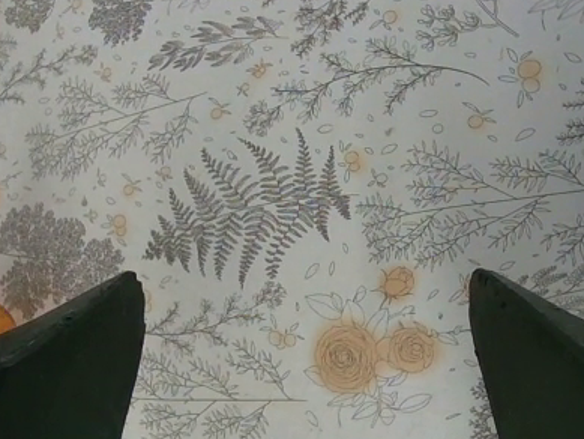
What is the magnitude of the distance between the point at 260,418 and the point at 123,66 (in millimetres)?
277

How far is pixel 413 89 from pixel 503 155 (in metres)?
0.069

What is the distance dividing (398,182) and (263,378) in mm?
151

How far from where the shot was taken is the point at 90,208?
450mm

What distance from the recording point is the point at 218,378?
15.46 inches

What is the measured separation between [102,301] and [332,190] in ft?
0.868

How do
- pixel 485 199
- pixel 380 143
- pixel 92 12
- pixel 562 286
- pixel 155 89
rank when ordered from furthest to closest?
pixel 92 12 > pixel 155 89 > pixel 380 143 > pixel 485 199 > pixel 562 286

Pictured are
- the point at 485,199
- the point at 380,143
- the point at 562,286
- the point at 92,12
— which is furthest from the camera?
the point at 92,12

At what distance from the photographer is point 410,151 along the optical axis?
359 millimetres

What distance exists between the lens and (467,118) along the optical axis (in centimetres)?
34.8

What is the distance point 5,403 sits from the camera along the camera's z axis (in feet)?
0.275

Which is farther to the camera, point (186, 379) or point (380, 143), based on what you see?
point (186, 379)

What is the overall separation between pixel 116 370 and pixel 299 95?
0.292 metres

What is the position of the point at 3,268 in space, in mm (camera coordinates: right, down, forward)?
(-231, 39, 477)

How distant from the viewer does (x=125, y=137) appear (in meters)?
0.445

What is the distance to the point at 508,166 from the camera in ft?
1.101

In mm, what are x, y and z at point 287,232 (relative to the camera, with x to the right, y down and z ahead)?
(-3, 8, 385)

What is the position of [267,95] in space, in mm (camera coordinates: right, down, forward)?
(-16, -85, 402)

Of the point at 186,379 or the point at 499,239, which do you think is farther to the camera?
the point at 186,379

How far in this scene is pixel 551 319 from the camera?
10.5 cm

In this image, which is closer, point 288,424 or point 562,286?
point 562,286

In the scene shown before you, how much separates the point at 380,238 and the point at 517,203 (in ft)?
0.270

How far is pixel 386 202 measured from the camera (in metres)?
0.361
